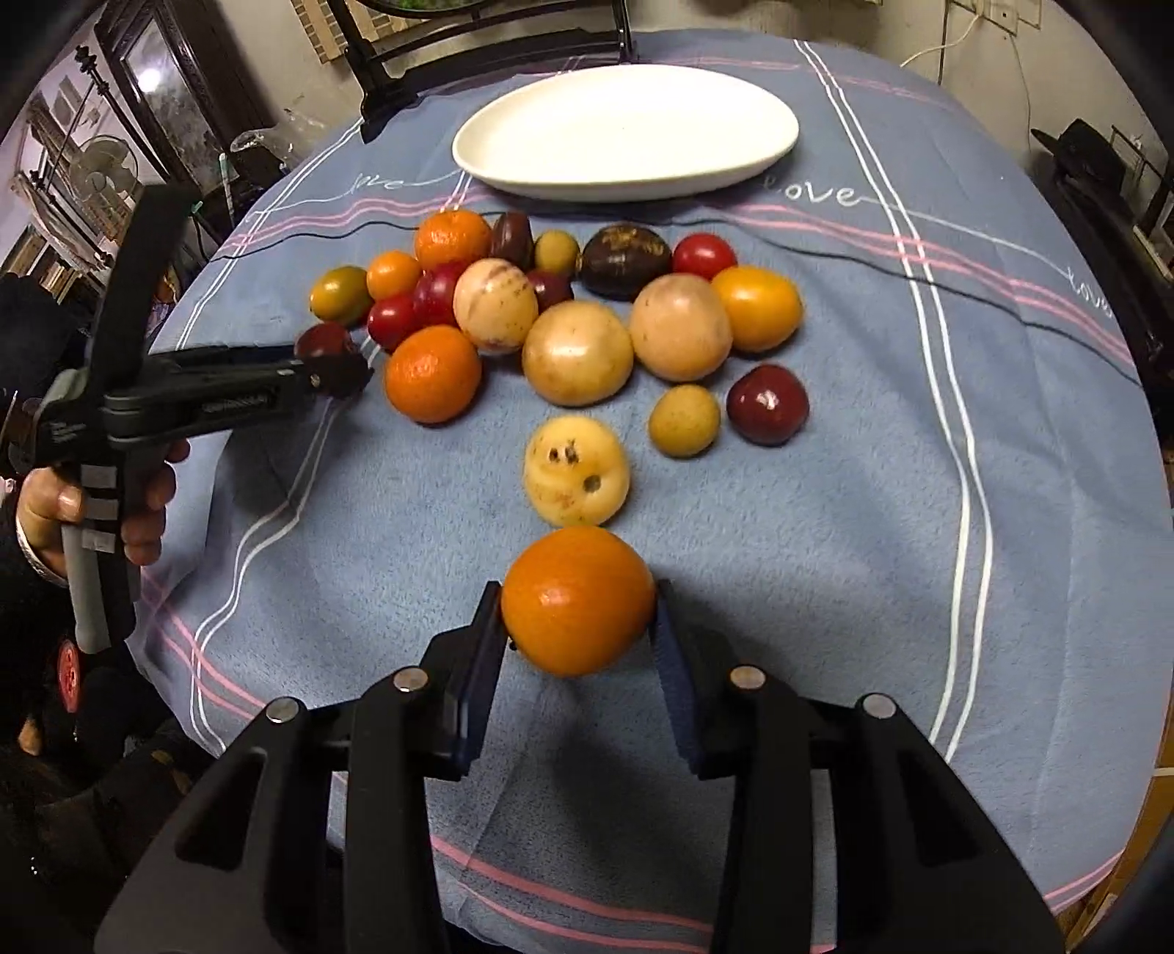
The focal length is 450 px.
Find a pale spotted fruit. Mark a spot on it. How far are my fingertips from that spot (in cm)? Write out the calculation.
Where the fingertips would meet: at (585, 603), depth ≈ 12.9 cm
Pale spotted fruit: at (577, 472), depth ≈ 14.3 cm
Forward = object depth - fingertip depth = 14.3 - 12.9 = 1.4 cm
Right of the fingertips ≈ -0.2 cm
Down from the fingertips ≈ -3.9 cm
Distance = √(forward² + right² + down²) = √(1.4² + (-0.2)² + (-3.9)²) = 4.1 cm
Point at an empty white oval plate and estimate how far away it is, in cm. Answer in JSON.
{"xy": [624, 132], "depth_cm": 27.3}
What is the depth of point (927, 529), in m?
0.135
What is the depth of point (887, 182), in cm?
20.7
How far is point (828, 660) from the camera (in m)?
0.128
